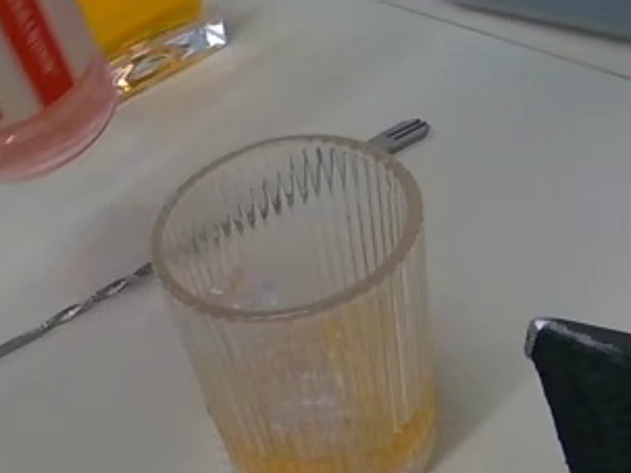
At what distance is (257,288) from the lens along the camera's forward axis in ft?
0.787

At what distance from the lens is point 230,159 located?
0.227m

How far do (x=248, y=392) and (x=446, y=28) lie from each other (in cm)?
28.0

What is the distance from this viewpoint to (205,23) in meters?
0.438

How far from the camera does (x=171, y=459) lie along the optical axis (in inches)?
10.30

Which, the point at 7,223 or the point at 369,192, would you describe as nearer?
the point at 369,192

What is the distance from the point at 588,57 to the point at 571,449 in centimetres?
32.2

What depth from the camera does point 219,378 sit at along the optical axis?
0.208 m

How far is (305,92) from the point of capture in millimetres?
409

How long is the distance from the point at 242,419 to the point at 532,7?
0.896 ft

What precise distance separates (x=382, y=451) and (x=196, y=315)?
0.232ft

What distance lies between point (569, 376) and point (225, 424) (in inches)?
5.59

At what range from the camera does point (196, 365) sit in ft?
0.702

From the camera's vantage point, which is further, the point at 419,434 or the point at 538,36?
the point at 538,36

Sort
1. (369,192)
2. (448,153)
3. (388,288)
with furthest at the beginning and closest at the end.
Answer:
1. (448,153)
2. (369,192)
3. (388,288)

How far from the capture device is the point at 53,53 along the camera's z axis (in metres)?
0.252

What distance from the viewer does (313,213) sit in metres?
0.238

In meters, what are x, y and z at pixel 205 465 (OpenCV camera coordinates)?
(-0.036, 0.074, 0.259)

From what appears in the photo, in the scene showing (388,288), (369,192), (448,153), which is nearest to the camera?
(388,288)

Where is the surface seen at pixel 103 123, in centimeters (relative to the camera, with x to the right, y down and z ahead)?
(-7.3, -3.9, 27.7)

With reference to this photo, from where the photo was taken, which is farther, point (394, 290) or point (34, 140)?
point (34, 140)

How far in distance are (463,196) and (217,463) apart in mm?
148

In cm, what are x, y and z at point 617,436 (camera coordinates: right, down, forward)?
(3.1, 2.1, 8.9)
